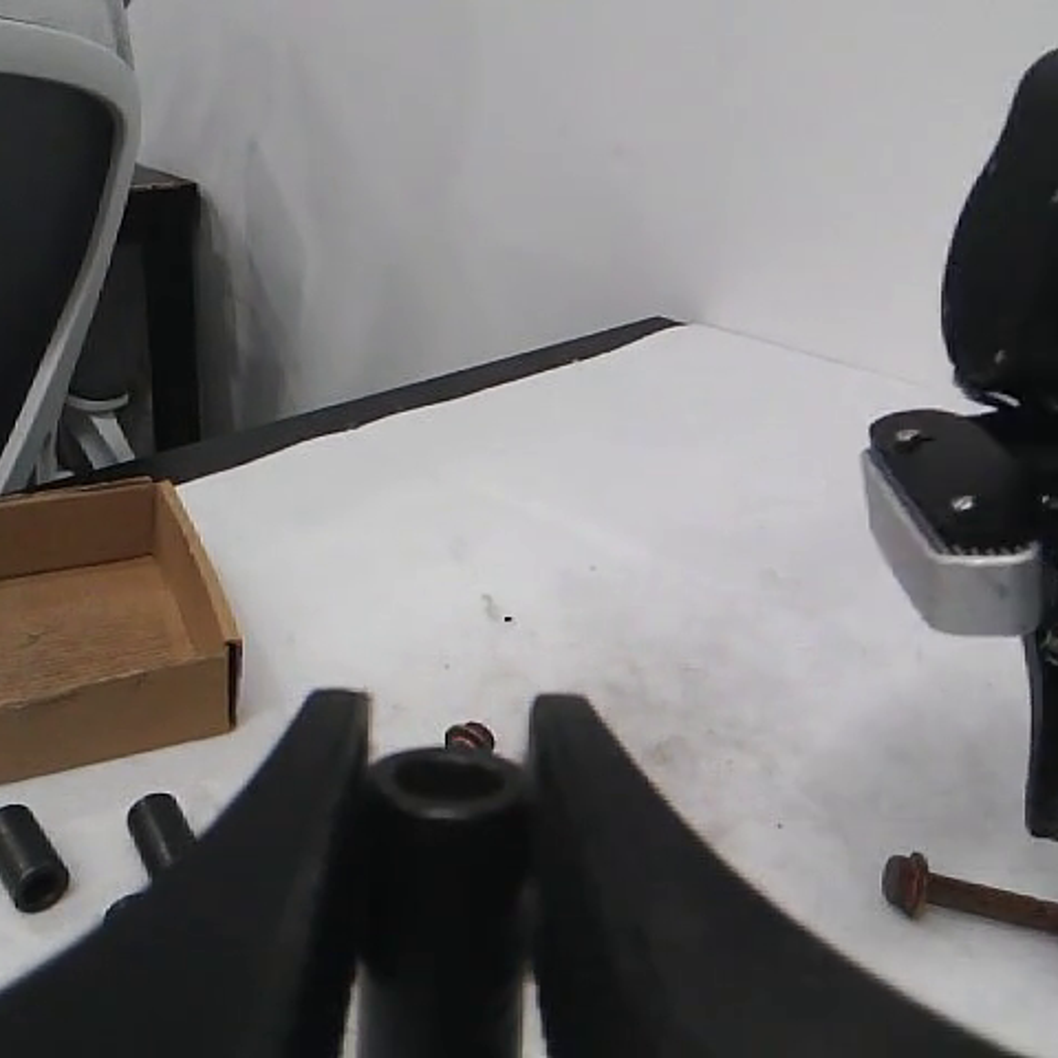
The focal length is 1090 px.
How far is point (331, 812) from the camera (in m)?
0.09
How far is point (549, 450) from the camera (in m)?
0.69
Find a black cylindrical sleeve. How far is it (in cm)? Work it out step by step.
Position in the image: (446, 884)
Edge pixels: (364, 901), (524, 903)
Size in pixels = √((524 - 364)² + (903 - 901)²) = 160 px
True size ≈ 1.5 cm
Distance from the camera = focal length · true size / size in pixels = 1090 · 1.5 / 160 = 10.2 cm
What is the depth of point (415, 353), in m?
1.29
